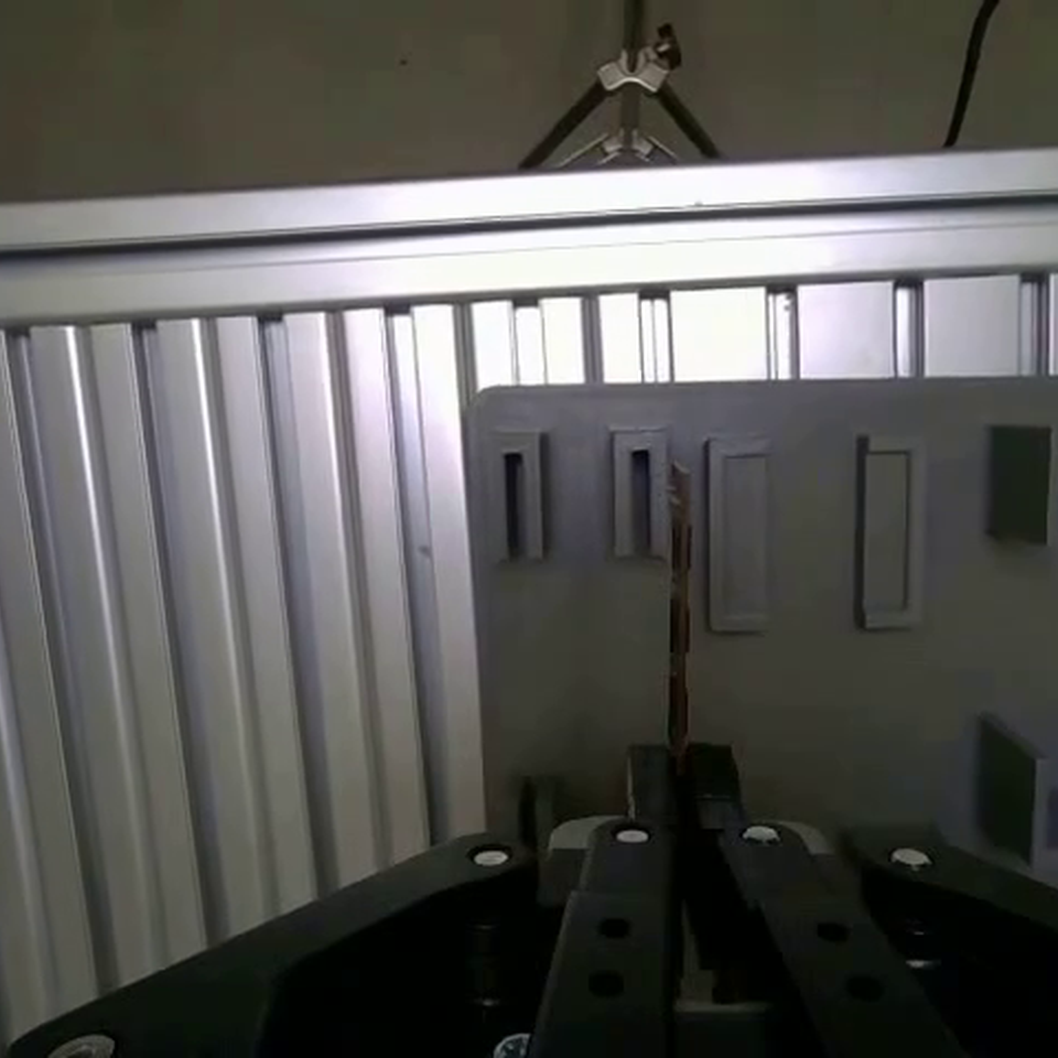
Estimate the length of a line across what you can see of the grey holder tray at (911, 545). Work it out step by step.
Physical size ≈ 14.3 cm
Opposite edges: (827, 383), (832, 828)
Size in the image = √((832 − 827)² + (828 − 383)²) = 445 px
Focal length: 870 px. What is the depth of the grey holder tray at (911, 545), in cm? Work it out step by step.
Distance from the camera = focal length × physical size ÷ size in the image = 870 × 14.3 ÷ 445 = 28.0 cm
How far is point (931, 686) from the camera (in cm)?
27.7
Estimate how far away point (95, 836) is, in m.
0.294
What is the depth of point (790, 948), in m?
0.086
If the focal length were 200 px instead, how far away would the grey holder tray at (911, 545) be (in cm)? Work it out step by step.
Distance from the camera = focal length × physical size ÷ size in the image = 200 × 14.3 ÷ 445 = 6.4 cm
